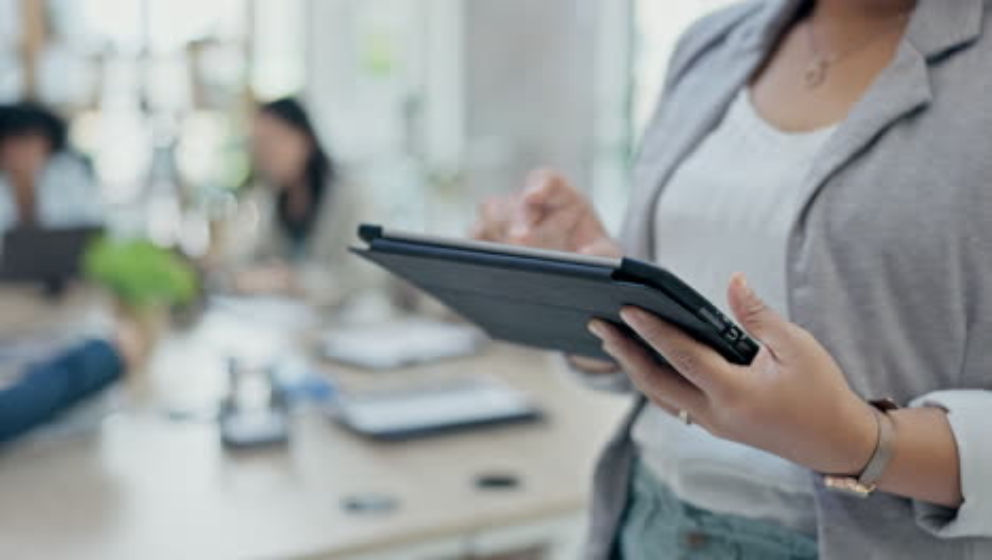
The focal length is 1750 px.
Input: wondering how long the black tablet near (x=547, y=293) is
Report lengths in inches.
Output: Approximately 9.9 inches.
Input: Tell me how far it is between the necklace chain near (x=838, y=56) and the black tablet near (x=547, y=293). Report lengths in inches.
Output: Approximately 10.7 inches.
